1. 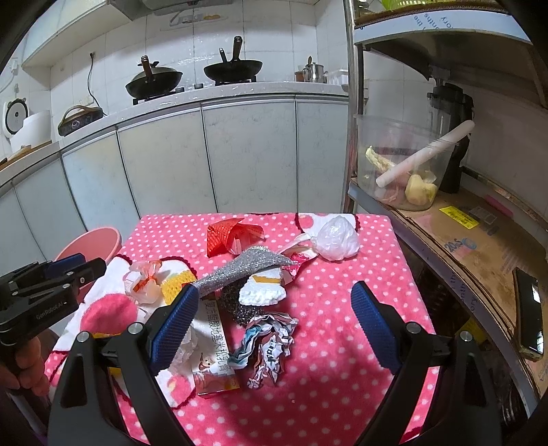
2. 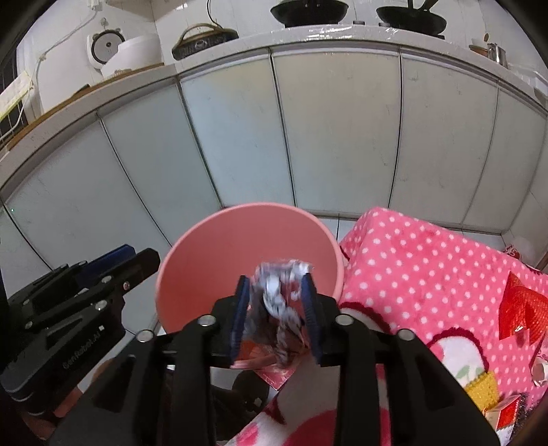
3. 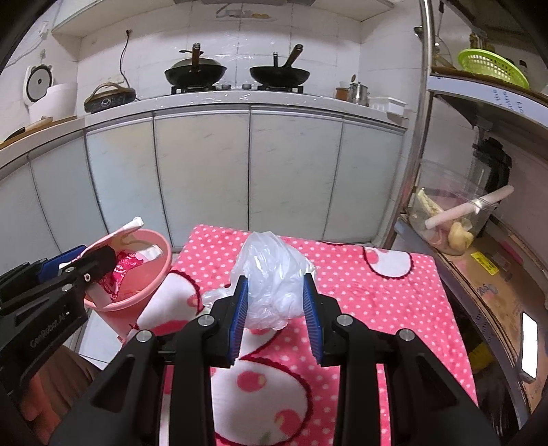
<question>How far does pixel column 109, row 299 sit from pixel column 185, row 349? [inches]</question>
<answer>3.8 in</answer>
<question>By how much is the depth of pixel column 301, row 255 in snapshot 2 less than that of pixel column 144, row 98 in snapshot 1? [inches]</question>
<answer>19.3 in</answer>
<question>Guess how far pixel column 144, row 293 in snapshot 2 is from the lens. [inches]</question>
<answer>23.9 in</answer>
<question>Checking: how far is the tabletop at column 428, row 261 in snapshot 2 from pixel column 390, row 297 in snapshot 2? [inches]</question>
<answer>2.6 in</answer>
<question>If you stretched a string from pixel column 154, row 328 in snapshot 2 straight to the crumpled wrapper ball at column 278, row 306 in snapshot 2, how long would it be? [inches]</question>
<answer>30.7 in</answer>
